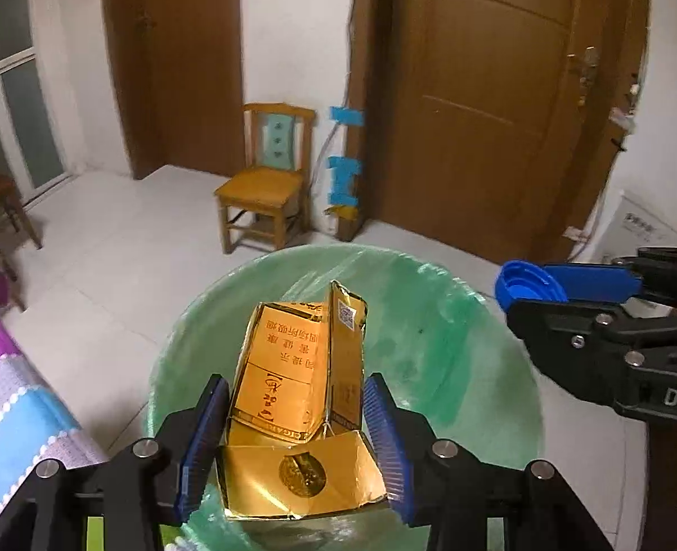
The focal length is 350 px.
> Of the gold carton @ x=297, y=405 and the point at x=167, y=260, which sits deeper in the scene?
the point at x=167, y=260
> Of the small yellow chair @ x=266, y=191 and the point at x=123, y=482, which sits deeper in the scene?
the small yellow chair @ x=266, y=191
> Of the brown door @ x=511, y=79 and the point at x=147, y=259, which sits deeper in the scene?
the point at x=147, y=259
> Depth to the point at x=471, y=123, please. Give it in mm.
1138 millimeters
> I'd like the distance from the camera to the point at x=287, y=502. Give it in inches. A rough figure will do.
3 inches
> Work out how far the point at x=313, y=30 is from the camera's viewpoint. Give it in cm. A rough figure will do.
93 centimeters
